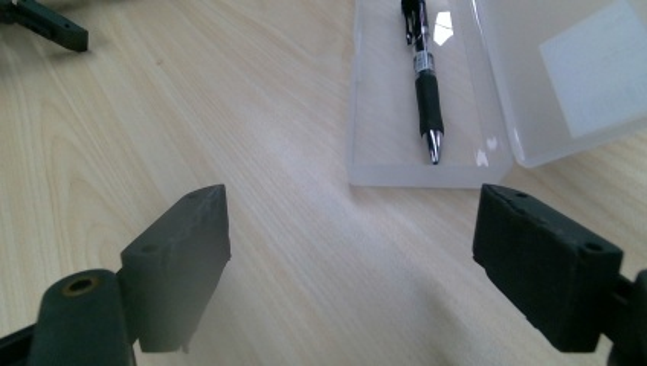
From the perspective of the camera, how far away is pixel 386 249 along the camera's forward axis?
0.146 m

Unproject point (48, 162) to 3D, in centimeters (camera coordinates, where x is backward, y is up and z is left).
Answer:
(-19.7, 1.2, 16.4)

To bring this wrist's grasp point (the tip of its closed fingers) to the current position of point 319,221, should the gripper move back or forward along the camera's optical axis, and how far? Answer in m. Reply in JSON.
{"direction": "forward", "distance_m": 0.044}

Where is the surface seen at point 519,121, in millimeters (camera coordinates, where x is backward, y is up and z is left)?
(-173, 32, -103)

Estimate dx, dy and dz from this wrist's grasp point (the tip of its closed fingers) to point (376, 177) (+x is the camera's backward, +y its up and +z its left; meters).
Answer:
(-0.052, 0.009, -0.018)

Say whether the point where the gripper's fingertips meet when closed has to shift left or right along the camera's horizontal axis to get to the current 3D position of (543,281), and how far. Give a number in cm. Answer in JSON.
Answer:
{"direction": "right", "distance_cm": 4.0}

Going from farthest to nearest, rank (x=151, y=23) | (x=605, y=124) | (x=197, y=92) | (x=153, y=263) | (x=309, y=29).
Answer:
(x=151, y=23)
(x=309, y=29)
(x=197, y=92)
(x=605, y=124)
(x=153, y=263)

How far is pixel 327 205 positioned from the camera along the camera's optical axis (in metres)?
0.161

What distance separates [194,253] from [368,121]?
0.430 ft

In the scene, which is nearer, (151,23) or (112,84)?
(112,84)

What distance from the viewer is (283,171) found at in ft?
0.570

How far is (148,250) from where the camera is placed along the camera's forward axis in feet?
0.215

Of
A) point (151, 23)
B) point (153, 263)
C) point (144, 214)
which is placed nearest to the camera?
point (153, 263)

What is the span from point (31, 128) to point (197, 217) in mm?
214

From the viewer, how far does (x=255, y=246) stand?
15.4 centimetres

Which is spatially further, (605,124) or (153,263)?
(605,124)

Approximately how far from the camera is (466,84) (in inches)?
7.48

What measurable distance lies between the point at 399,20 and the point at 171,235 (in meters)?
0.217

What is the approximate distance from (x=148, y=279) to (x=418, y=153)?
139 millimetres

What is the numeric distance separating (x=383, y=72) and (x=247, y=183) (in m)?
0.107

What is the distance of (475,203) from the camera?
0.152m

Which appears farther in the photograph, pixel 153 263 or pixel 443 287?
pixel 443 287

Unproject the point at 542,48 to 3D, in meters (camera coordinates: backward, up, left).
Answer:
(-0.156, 0.064, -0.104)

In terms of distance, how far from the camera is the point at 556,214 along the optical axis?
0.077 metres

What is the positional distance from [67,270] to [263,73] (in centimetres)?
15.2

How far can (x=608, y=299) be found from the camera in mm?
64

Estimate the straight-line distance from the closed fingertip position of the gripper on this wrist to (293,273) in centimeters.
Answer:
5.1
